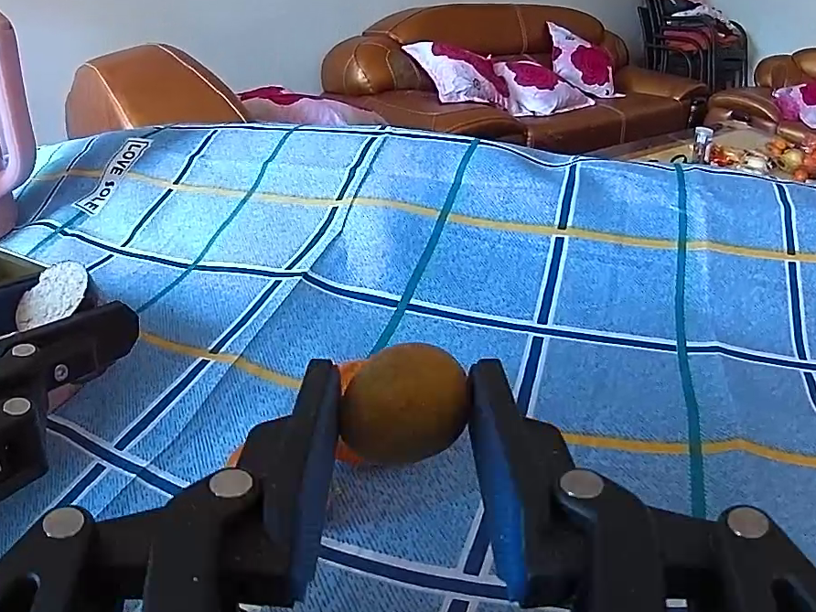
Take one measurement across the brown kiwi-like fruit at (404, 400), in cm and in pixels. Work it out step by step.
Actual size ≈ 2.5 cm
Endpoints: (404, 344), (404, 463)
Size in pixels = 463 - 344 = 119 px
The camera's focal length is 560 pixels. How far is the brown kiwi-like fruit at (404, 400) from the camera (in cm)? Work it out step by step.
Distance = focal length × actual size / size in pixels = 560 × 2.5 / 119 = 11.8 cm
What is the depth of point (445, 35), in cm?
263.5
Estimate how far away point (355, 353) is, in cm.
27.8
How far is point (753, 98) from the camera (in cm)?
271.7
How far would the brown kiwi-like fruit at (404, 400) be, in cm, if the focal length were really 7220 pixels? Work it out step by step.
Distance = focal length × actual size / size in pixels = 7220 × 2.5 / 119 = 151.7 cm
